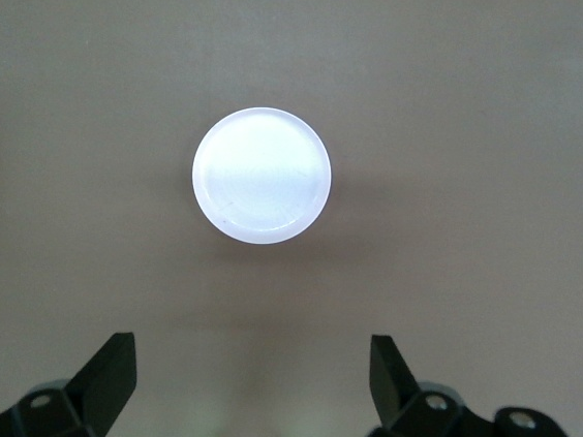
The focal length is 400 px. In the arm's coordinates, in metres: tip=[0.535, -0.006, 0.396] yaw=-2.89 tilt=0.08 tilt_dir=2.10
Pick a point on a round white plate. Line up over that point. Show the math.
Round white plate: at (262, 174)
Spot straight below the gripper: (266, 188)
Gap right in the picture ≈ -0.005 m
Gap up in the picture ≈ 0.019 m
Picture right, in the arm's axes = (cos(yaw), sin(yaw)) = (cos(-2.89), sin(-2.89)) = (-0.969, -0.249)
Picture up, in the arm's axes = (-sin(yaw), cos(yaw)) = (0.249, -0.969)
Move = gap right × picture right + gap up × picture up = -0.005 × (-0.969, -0.249) + 0.019 × (0.249, -0.969) = (0.010, -0.017) m
New position = tip + move = (0.535, -0.006) + (0.010, -0.017) = (0.545, -0.023) m
Length of the move = √(0.010² + (-0.017)²) = 0.01972 m
Lined up before moving (within 0.02 m)? 0.01972 < 0.02, so yes
